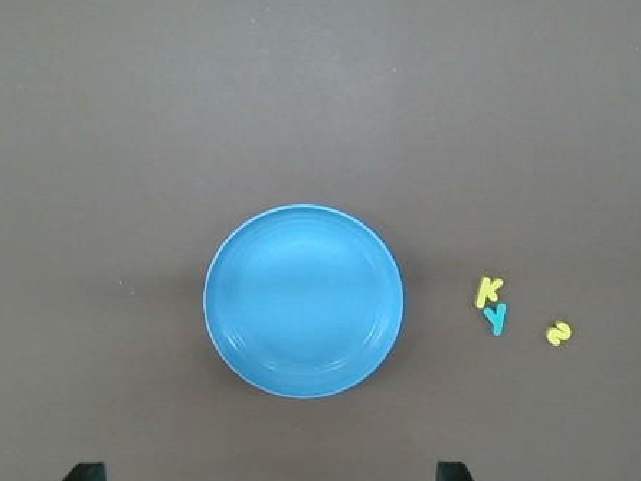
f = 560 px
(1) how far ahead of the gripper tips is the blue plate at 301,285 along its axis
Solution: 0.408 m.
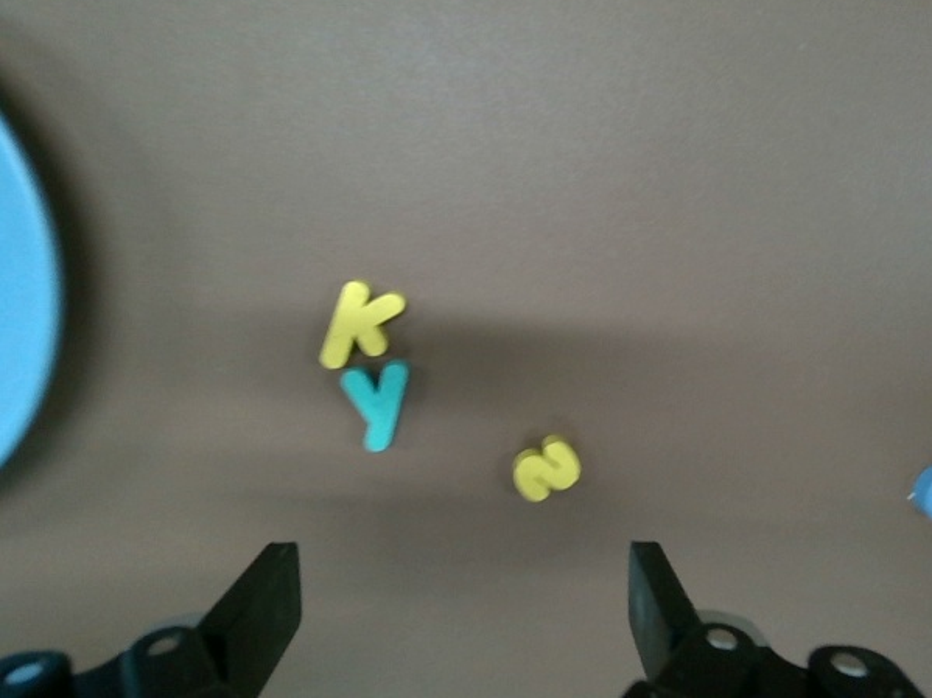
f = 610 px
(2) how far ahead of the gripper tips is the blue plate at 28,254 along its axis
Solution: 0.045 m.
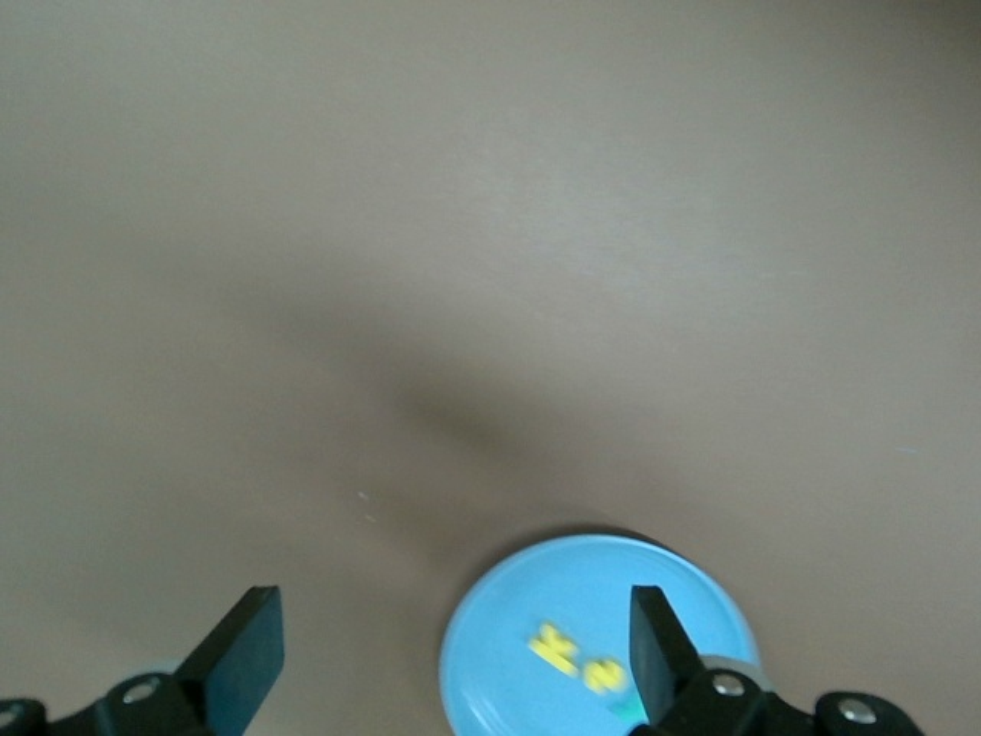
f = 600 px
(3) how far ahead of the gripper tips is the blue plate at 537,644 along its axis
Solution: 0.219 m.
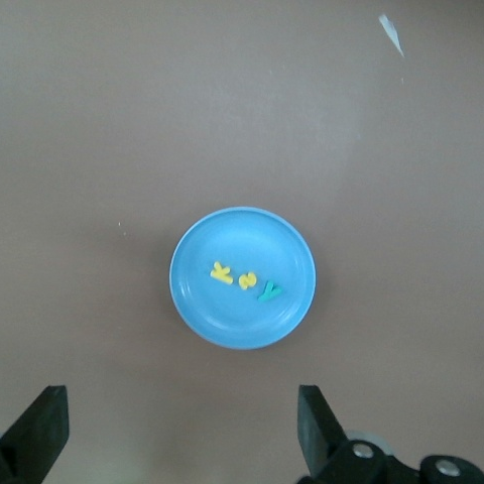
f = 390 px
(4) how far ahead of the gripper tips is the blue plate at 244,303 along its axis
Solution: 0.390 m.
